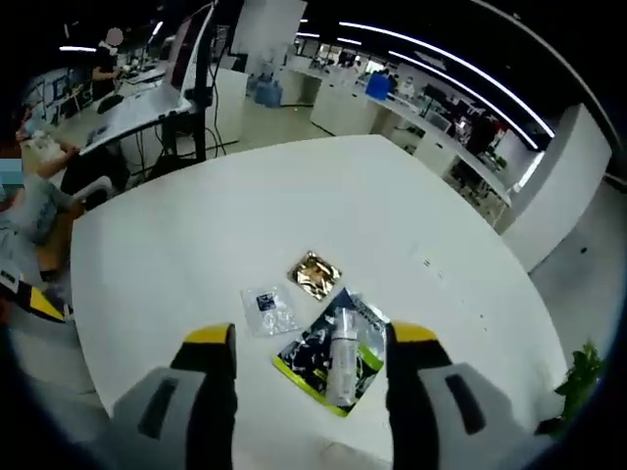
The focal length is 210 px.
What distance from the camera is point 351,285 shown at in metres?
0.30

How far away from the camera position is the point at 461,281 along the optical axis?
1.219ft

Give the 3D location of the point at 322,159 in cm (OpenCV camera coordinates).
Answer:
(3.0, -20.5, 53.8)

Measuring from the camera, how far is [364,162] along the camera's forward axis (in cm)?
60.1

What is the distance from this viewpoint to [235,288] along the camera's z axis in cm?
25.1

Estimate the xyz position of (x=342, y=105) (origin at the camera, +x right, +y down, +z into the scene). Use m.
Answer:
(0.396, -1.665, 2.269)

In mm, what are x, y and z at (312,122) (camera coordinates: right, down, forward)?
(3, -1669, 2777)

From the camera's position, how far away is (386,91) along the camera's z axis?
6.686 feet

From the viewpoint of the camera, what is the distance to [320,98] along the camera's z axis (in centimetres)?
241.5

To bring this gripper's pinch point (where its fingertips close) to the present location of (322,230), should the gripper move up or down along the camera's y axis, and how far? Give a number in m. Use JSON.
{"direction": "up", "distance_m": 0.061}

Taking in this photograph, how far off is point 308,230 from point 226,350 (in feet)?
0.94

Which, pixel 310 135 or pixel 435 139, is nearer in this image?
pixel 435 139

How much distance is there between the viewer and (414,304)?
11.98 inches

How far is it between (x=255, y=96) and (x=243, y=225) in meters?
3.47

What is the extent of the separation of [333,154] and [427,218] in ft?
1.08

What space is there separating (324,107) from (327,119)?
0.19m

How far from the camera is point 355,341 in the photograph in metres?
0.21

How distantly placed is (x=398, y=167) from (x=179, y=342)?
0.76 meters

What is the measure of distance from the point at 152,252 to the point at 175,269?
55 millimetres

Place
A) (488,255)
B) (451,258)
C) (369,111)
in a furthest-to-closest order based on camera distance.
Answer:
(369,111) → (488,255) → (451,258)

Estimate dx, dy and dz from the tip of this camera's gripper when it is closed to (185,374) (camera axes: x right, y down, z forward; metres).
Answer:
(-0.057, -0.004, -0.077)

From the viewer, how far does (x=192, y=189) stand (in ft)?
1.13

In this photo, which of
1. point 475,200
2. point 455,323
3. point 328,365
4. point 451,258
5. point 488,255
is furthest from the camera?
point 475,200

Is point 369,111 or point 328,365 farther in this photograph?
point 369,111

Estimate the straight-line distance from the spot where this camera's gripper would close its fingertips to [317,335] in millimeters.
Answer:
130

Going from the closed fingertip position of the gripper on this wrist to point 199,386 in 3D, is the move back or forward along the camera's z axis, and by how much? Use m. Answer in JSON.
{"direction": "back", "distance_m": 0.080}

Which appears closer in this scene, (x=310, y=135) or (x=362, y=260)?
(x=362, y=260)
